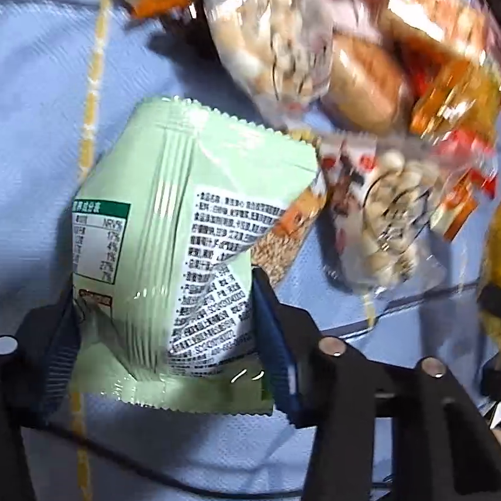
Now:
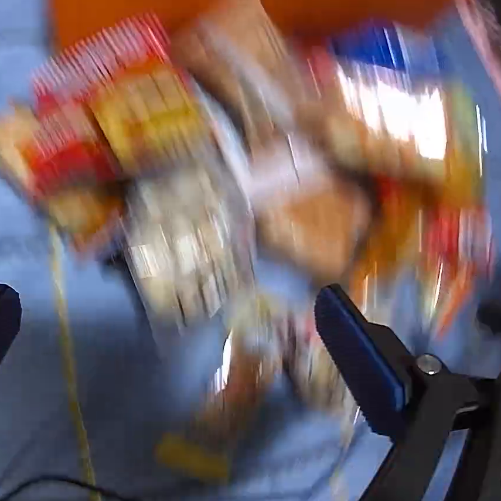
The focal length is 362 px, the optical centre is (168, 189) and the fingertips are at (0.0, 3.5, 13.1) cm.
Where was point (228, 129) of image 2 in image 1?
out of view
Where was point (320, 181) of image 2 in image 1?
[377, 44]
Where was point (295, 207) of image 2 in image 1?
[356, 50]
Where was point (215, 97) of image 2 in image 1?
out of view
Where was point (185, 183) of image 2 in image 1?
out of view
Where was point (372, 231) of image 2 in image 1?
[413, 103]
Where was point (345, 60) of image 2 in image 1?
out of view
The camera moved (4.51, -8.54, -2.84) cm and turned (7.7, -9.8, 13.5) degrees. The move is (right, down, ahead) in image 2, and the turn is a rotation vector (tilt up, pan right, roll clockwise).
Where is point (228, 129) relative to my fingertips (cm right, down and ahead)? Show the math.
Match in image 1: out of view, so can't triangulate
Estimated depth ~ 17.9 cm
Right of the camera = (x - centre x) * depth / focal length = (228 - 168) * 17.9 / 362 = 3.0 cm
Down from the camera = (y - centre y) * depth / focal length = (129 - 189) * 17.9 / 362 = -3.0 cm
From the fingertips = (right, down, depth) - fingertips = (3.0, -3.0, 17.9) - (0.0, 3.5, 13.1) = (3.0, -6.5, 4.8) cm
If I closed now, would that point be between the fingertips? no
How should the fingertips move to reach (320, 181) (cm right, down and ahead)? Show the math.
Match in image 1: (377, 44)
Lens distortion: too large to triangulate
Estimated depth ~ 18.4 cm
Right of the camera ~ 8.3 cm
Down from the camera ~ -0.4 cm
From the fingertips = (right, down, depth) - fingertips = (8.3, -0.4, 18.4) - (0.0, 3.5, 13.1) = (8.3, -3.9, 5.3) cm
If I closed now, would that point be between the fingertips? no
